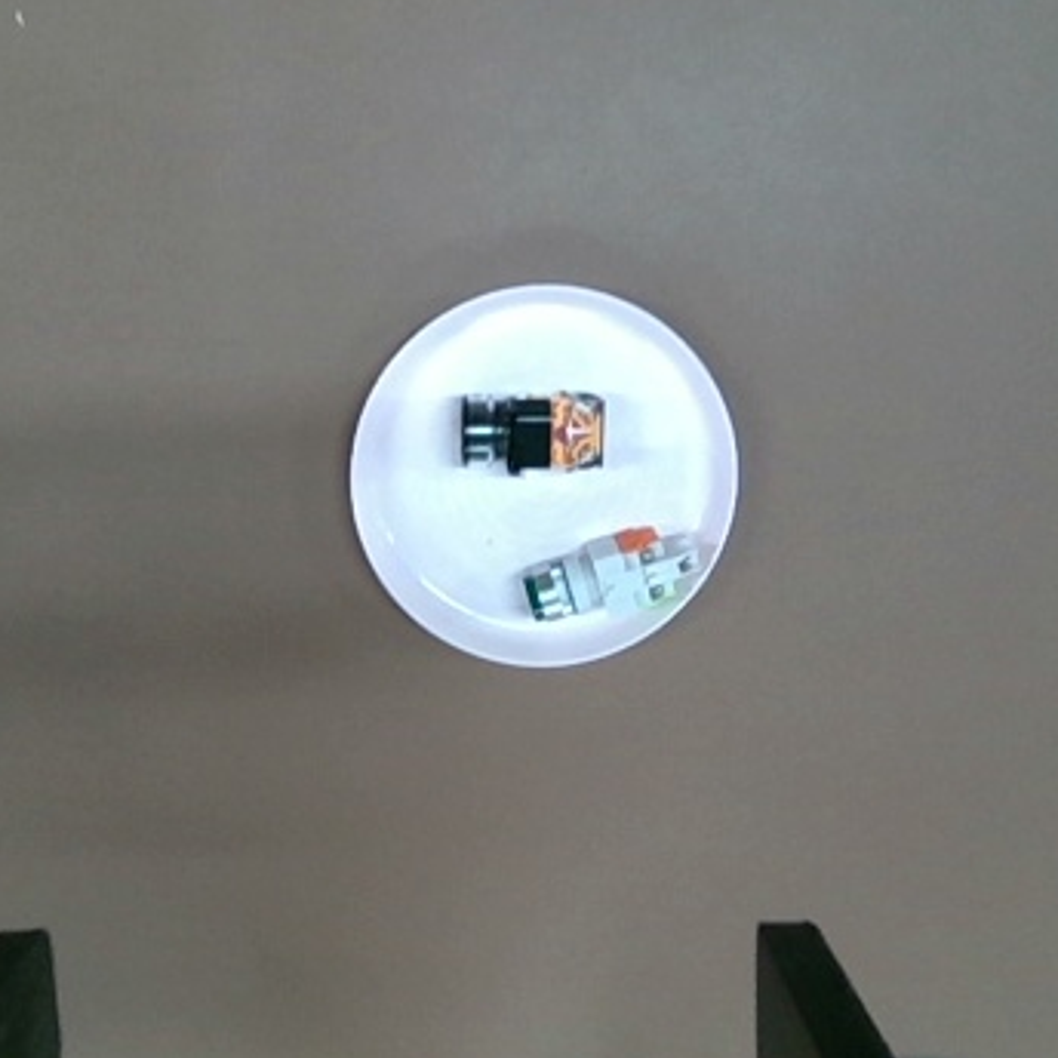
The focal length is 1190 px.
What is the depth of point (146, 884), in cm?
62.7
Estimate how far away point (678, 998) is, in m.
0.645
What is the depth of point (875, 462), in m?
0.587
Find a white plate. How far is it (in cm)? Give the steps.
Location: (453, 533)
Endpoints: (352, 476), (736, 476)
Span in pixels = 736 - 352 = 384 px
Actual span: about 18.5 cm
Distance = focal length * actual span / span in pixels = 1190 * 18.5 / 384 = 57.3 cm
